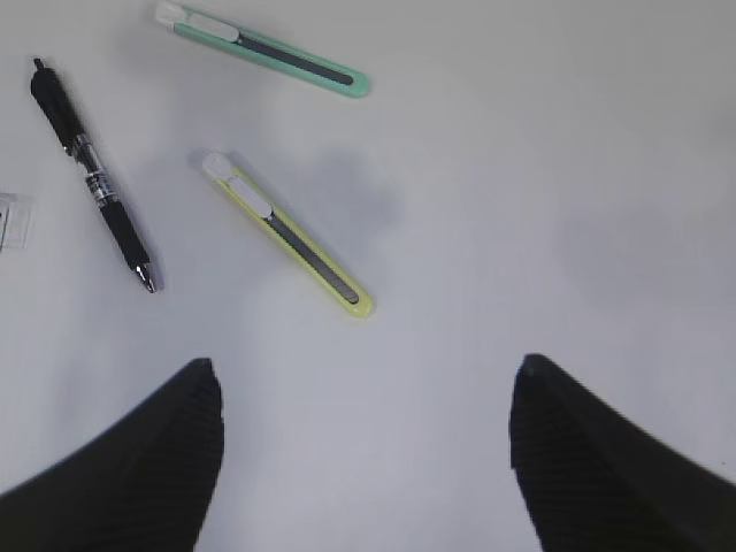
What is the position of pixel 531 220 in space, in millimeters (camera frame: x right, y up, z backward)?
(100, 21, -351)

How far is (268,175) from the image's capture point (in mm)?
334

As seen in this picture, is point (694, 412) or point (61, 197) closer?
point (61, 197)

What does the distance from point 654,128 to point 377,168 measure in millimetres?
184

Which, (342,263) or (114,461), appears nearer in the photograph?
(114,461)

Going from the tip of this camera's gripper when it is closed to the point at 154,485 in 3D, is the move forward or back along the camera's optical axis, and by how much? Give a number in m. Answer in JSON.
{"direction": "back", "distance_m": 0.037}

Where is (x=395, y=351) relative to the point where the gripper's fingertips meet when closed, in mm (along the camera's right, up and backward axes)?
(16, -32, -211)

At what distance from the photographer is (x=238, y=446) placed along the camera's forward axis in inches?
12.41

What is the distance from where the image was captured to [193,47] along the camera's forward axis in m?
0.34

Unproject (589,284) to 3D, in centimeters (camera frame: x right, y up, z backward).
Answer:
(13.6, -1.9, -35.1)

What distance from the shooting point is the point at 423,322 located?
336 mm

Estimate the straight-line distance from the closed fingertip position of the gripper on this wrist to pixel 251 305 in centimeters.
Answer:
21.4

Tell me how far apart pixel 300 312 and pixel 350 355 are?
0.04 m

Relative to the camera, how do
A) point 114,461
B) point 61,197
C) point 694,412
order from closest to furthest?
point 114,461 → point 61,197 → point 694,412

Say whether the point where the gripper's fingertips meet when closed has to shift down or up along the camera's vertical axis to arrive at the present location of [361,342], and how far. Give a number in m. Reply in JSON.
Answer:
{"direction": "down", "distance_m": 0.026}

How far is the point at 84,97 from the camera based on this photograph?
1.071 ft

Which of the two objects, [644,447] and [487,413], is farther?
[487,413]

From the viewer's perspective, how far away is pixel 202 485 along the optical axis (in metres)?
0.10

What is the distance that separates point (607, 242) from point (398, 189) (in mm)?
136

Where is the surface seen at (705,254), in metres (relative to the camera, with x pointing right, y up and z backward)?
(0.214, 0.000, -0.363)

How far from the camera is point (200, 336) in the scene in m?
0.32

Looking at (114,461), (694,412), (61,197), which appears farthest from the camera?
(694,412)

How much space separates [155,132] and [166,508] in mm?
280

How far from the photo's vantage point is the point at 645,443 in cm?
8.4

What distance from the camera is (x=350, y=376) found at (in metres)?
0.33

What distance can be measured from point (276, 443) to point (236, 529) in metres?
0.05

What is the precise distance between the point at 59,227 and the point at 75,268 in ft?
0.08
